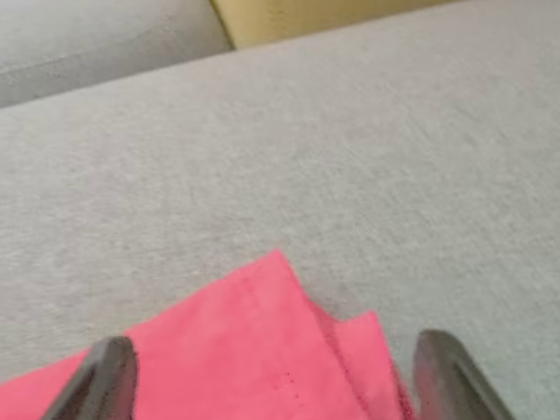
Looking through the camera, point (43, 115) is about 368 millimetres away.
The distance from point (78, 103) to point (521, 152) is 231 millimetres.
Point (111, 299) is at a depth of 219 millimetres.
